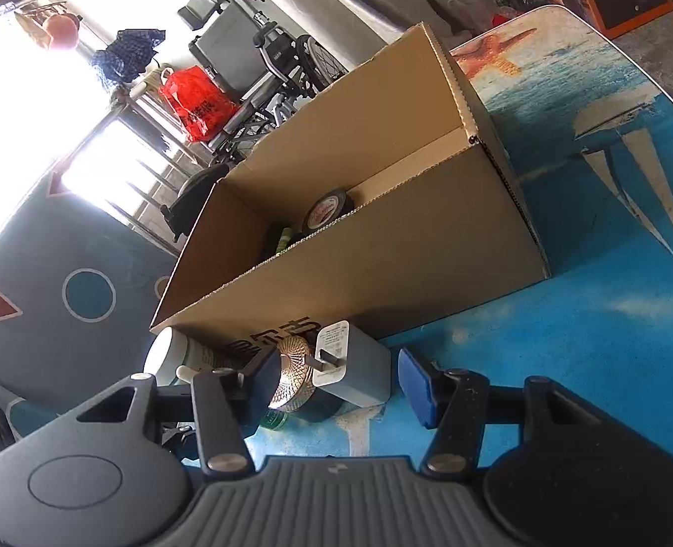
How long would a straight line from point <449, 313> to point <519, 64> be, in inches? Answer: 12.3 inches
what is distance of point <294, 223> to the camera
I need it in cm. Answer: Point <294, 223> sits about 47.8 centimetres away.
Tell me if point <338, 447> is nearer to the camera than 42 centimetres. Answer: Yep
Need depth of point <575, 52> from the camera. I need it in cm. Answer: 28.4 centimetres.
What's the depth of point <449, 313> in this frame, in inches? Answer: Its depth is about 9.5 inches.
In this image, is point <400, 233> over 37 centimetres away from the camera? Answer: Nope
